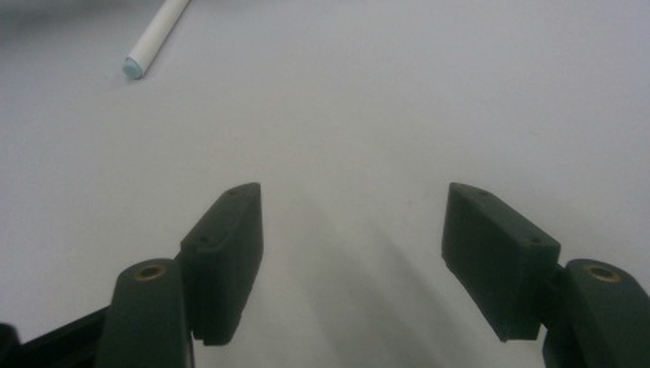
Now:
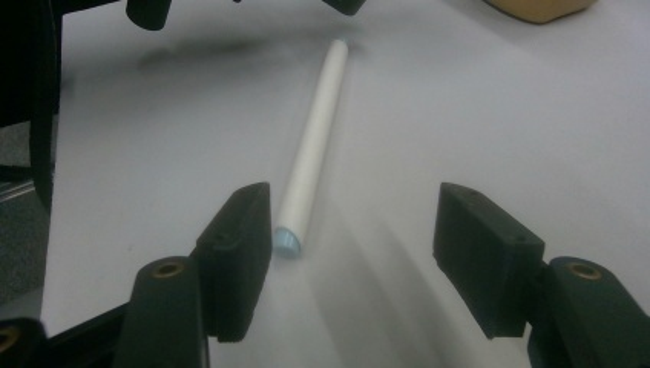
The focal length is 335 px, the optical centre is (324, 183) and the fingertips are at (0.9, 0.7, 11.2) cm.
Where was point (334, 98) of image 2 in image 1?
[169, 27]
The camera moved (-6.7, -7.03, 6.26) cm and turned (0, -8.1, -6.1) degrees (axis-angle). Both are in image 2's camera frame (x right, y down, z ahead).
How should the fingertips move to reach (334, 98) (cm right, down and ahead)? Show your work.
Same point in image 1: (169, 27)
Lens distortion: small
Without the rotation = (169, 27) rotated by (0, 8.1, 6.1) degrees = (239, 22)
Parallax in x = 239 - 334 = -95 px
Pixels from centre = 239 - 324 = -85 px
Depth = (focal length * move right - pixels from centre * move ahead) / parallax = (335 * (-6.7) - (-85) * 6.26) / (-95) = (-2244.5 - (-532.1)) / (-95) = -1712.4 / (-95) = 18.0 cm
Right of the camera = (x - centre x) * depth / focal length = (334 - 324) * 18.0 / 335 = 0.5 cm
Down from the camera = (y - centre y) * depth / focal length = (98 - 183) * 18.0 / 335 = -4.6 cm
From the fingertips = (right, down, depth) - fingertips = (0.5, -4.6, 18.0) - (0.9, 0.7, 11.2) = (-0.4, -5.3, 6.8) cm
Would the fingertips close on that exact spot? no
